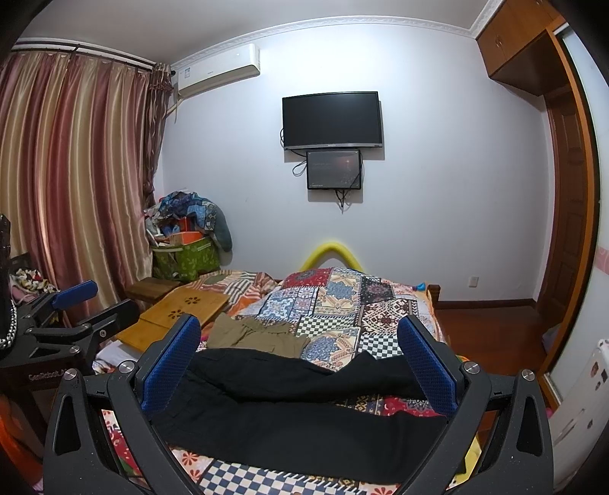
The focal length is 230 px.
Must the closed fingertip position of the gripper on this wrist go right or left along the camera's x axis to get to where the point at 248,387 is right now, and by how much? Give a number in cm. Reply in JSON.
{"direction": "left", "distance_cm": 10.6}

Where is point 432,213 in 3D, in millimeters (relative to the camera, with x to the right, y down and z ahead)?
(1023, -298, 1536)

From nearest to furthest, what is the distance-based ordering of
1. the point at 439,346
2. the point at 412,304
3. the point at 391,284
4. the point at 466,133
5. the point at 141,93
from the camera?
the point at 439,346 → the point at 412,304 → the point at 391,284 → the point at 466,133 → the point at 141,93

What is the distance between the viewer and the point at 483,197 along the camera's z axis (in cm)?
136.8

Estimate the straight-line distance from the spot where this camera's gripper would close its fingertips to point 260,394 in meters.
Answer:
0.40

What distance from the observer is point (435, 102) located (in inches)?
50.11

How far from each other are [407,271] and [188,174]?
2.13 m

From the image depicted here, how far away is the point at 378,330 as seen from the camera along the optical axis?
2.222 feet

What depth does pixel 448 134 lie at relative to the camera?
1324 millimetres

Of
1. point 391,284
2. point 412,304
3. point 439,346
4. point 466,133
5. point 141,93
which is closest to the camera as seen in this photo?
point 439,346

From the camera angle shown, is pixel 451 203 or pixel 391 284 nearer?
pixel 391 284

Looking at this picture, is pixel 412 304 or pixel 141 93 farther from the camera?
pixel 141 93

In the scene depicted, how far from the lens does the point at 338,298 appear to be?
35.74 inches

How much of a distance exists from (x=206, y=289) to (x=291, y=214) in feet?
3.01

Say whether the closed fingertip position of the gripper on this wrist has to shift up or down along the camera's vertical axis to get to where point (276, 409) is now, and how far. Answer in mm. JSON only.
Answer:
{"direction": "down", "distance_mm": 271}

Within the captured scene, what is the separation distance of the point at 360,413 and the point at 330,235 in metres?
1.50

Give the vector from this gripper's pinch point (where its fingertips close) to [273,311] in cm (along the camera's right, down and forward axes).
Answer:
(-9.2, 19.1, 76.3)

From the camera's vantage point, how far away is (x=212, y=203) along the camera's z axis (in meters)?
1.83

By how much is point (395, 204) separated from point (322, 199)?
1.818 ft

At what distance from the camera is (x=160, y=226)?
5.847 ft

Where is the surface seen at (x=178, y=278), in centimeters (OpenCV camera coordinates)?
(-94.8, 20.7, 171.2)

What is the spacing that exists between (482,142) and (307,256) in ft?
5.72

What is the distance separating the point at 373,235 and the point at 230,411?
157.7 centimetres

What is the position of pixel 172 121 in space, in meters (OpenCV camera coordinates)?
(-1.277, -1.355, 1.891)

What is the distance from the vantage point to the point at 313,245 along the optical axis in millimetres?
1859

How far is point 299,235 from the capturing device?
1.87m
